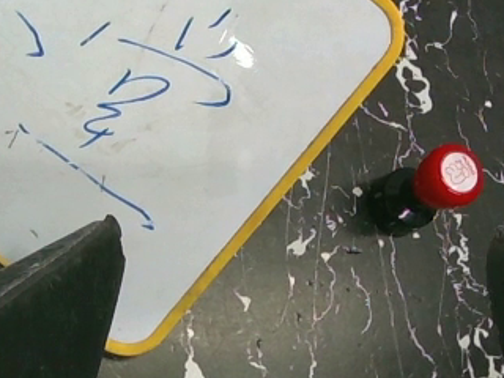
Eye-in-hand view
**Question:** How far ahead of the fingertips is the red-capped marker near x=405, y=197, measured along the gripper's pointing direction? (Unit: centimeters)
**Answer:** To be level with the red-capped marker near x=405, y=197, the gripper must still advance 14.1 centimeters.

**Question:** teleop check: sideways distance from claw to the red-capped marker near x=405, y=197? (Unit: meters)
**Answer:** The left-right offset of the red-capped marker near x=405, y=197 with respect to the end effector is 0.059 meters to the right.

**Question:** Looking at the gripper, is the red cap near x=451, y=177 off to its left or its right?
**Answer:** With respect to the fingers, the red cap near x=451, y=177 is located on the right.

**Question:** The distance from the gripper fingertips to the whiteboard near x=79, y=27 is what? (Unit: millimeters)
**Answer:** Right now, the whiteboard near x=79, y=27 is 177 millimeters from the gripper tips.

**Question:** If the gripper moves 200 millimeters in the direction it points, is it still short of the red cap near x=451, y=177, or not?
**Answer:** Nope

